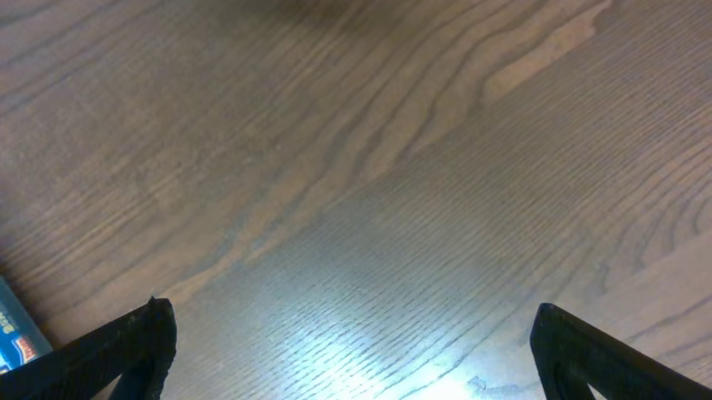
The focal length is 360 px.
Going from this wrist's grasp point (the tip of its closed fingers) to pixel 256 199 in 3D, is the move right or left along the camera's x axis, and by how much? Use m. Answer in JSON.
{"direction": "left", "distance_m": 0.074}

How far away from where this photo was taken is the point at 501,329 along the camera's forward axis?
290 mm

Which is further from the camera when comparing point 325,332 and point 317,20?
point 325,332

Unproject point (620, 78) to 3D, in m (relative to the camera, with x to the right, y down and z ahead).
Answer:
(0.205, -0.092, 0.274)

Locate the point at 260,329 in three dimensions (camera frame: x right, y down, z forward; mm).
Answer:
(-73, 104, 287)

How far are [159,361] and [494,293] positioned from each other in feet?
0.847

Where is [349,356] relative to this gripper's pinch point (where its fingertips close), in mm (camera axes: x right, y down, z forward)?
(-2, 92, 195)

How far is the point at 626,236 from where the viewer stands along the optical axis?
285mm

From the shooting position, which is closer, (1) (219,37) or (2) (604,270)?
(1) (219,37)

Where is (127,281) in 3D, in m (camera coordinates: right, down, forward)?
(-0.177, 0.066, 0.282)

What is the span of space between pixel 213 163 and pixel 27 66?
0.506ft

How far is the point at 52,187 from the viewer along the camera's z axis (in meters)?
0.275

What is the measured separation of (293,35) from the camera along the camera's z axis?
10.55 inches

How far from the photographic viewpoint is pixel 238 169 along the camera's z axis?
0.904 feet

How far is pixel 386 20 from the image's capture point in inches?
10.56

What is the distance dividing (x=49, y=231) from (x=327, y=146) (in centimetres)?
22.6

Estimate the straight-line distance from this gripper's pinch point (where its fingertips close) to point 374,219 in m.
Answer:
0.188

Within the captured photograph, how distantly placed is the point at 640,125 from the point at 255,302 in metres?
0.332

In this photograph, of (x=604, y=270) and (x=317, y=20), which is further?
(x=604, y=270)

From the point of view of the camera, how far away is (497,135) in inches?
10.89

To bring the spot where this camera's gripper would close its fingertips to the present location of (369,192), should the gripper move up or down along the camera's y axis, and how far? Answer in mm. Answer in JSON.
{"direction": "up", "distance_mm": 39}

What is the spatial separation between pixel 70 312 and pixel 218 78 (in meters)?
0.219

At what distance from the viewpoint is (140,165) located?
10.79 inches

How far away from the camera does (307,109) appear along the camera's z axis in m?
0.273

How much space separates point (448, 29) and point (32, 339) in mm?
392
